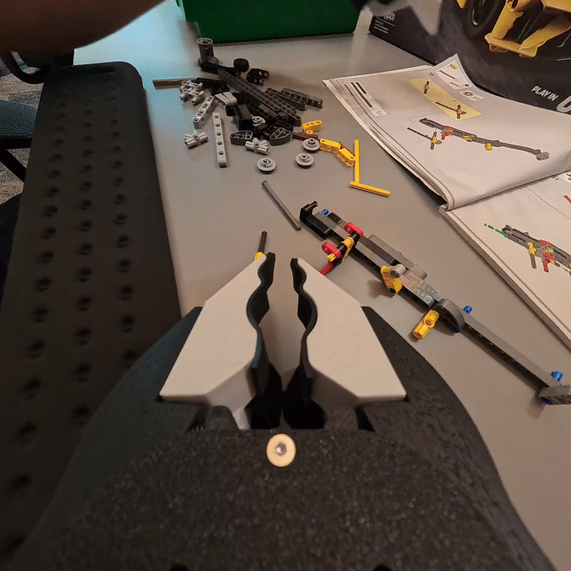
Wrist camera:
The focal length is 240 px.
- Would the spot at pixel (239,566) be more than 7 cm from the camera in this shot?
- no
